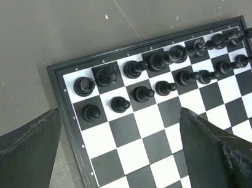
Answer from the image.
deeper of the board at [163, 139] and the surface at [38, 182]:
The board at [163, 139].
the surface at [85, 1] observed depth:
13 inches.
sensor-to-surface at [86, 82] distance:
11 inches.
larger camera distance the surface at [193, 13] or the surface at [94, 19]:
The surface at [193, 13].
the surface at [179, 46] depth (from camera):
13 inches.
depth reading for the surface at [130, 98]:
12 inches.
